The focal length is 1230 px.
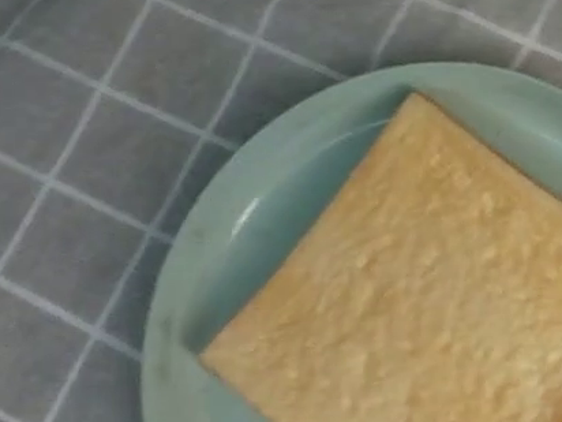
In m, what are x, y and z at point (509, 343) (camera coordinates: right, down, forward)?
(0.070, 0.041, 0.376)

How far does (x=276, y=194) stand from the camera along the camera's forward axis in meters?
0.44

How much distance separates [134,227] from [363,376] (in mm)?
121

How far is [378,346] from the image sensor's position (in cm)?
39.1

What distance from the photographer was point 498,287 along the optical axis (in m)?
0.38

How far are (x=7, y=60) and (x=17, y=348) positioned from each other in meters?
0.11

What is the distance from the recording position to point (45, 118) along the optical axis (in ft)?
1.62

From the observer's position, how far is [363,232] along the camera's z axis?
0.40 meters

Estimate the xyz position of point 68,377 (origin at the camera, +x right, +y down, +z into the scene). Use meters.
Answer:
(-0.075, 0.059, 0.464)

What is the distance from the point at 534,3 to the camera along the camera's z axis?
43.3 cm

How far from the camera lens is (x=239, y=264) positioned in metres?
0.44

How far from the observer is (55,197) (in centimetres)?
48.6

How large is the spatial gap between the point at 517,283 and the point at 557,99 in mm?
64

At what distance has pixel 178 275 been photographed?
436 millimetres

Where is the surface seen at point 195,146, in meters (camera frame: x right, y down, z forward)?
(-0.031, -0.024, 0.470)
